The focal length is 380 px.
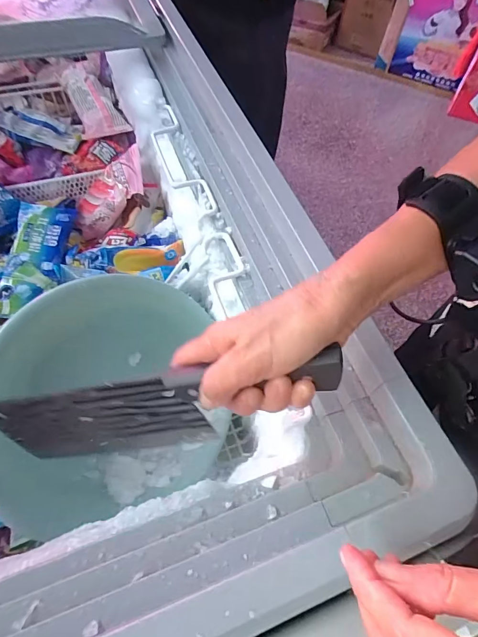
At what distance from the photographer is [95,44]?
1.786 feet

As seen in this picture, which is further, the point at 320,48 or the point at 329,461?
the point at 320,48

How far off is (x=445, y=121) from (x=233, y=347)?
86.02 inches

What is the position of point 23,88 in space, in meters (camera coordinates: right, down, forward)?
(-0.408, -0.436, 0.719)

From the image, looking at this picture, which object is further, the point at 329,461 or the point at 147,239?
the point at 147,239

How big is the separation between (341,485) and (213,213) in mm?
327

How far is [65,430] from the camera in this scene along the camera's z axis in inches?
13.01

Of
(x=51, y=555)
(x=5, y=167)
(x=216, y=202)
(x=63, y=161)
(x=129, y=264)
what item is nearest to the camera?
(x=51, y=555)

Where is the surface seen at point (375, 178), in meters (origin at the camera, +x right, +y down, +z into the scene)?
(0.621, -0.639, 1.731)

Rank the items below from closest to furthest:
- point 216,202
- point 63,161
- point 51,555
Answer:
1. point 51,555
2. point 216,202
3. point 63,161

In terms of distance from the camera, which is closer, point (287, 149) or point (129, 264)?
point (129, 264)

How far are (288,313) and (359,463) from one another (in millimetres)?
156

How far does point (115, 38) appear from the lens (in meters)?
0.553

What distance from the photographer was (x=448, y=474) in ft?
0.847

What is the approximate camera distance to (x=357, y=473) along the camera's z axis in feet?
0.986

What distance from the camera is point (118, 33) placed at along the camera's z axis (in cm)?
55.1

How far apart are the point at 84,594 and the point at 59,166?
67.2 centimetres

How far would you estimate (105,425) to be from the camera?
32.0 cm

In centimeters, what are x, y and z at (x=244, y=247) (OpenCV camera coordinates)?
(0.6, -8.0, 43.0)

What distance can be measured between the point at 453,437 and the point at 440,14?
206.7cm

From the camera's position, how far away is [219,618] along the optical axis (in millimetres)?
209

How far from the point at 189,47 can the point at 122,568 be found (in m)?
0.627

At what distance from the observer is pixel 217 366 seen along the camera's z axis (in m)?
0.245
